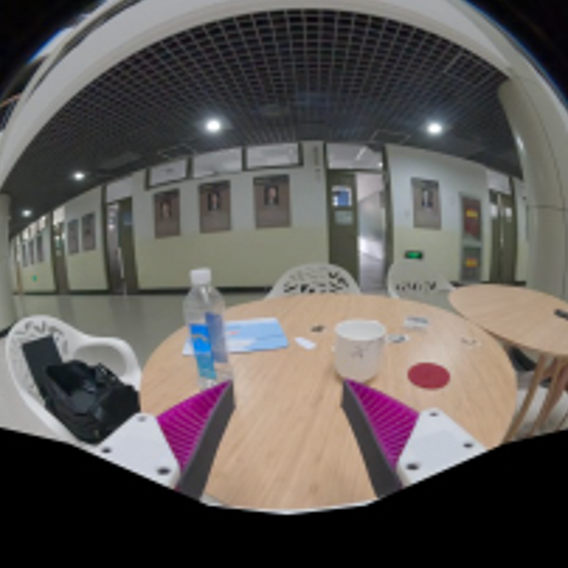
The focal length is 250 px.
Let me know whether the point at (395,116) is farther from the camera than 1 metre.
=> yep
